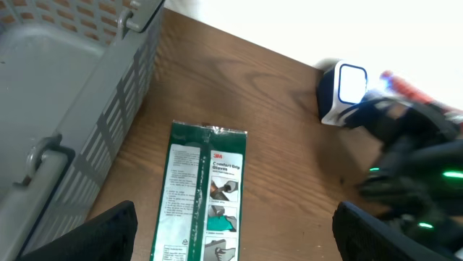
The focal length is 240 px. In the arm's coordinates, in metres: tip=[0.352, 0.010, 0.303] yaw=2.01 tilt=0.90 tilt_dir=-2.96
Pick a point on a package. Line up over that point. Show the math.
Package: pixel (197, 233)
Going straight down, the gripper lands at: (170, 226)
Error right in the image ≈ 0.042 m
Error up in the image ≈ -0.009 m
Image right, in the arm's axes = (cos(yaw), sin(yaw)) = (cos(2.01), sin(2.01)) = (-0.425, 0.905)
Image up, in the arm's axes = (-sin(yaw), cos(yaw)) = (-0.905, -0.425)
Move = error right × image right + error up × image up = 0.042 × (-0.425, 0.905) + (-0.009) × (-0.905, -0.425) = (-0.010, 0.042) m
Target = tip + move = (0.352, 0.010) + (-0.010, 0.042) = (0.342, 0.052) m
Length of the move = √((-0.010)² + 0.042²) = 0.043 m
Lined up before moving (within 0.02 m)? 0.043 ≥ 0.02, so no
